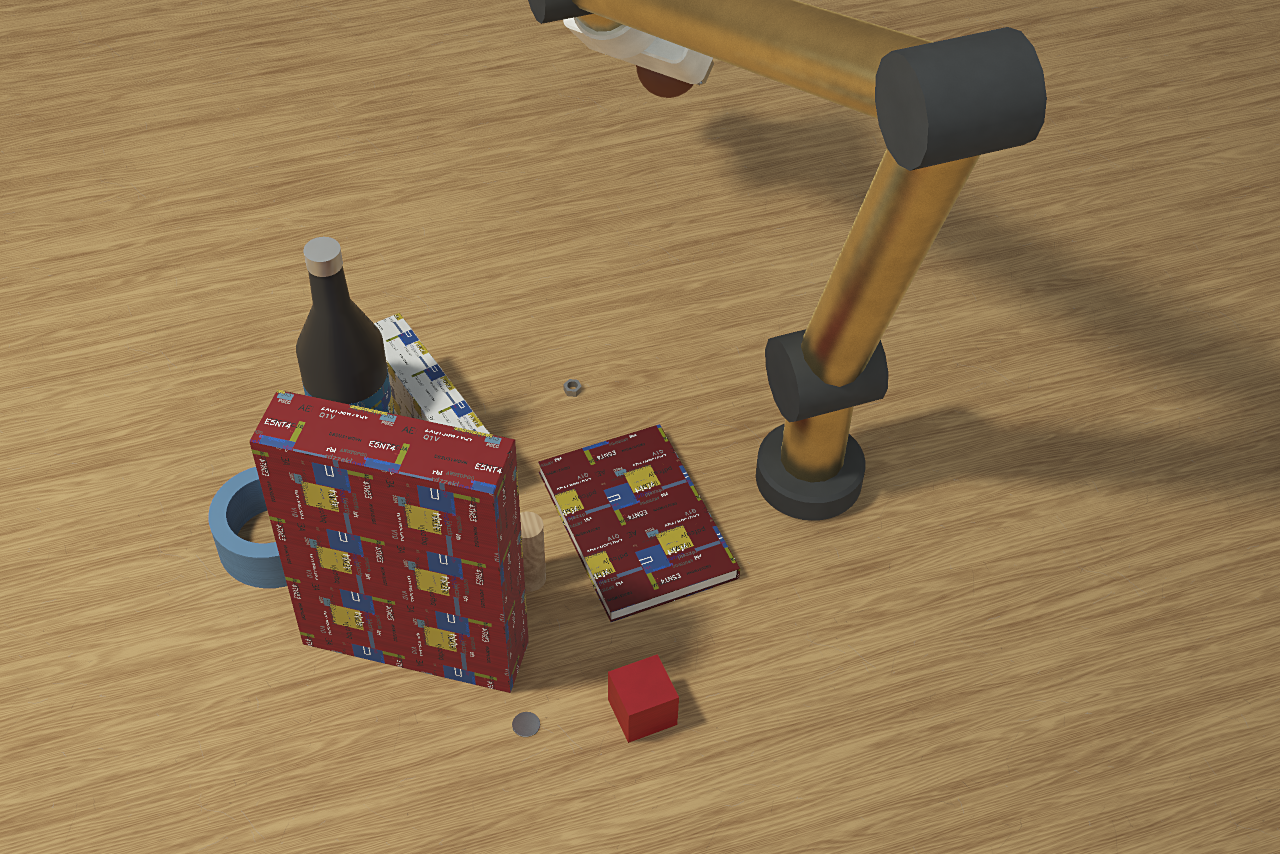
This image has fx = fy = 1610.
camera range to the book seen at (637, 522): 150 cm
viewer distance to the surface at (409, 636): 137 cm
more remote of the nut seen at (572, 391) and the coin seen at (526, 724): the nut
the surface at (89, 287) depth (from camera): 171 cm
farthest of the box seen at (397, 537) and the surface at (628, 545): the surface at (628, 545)
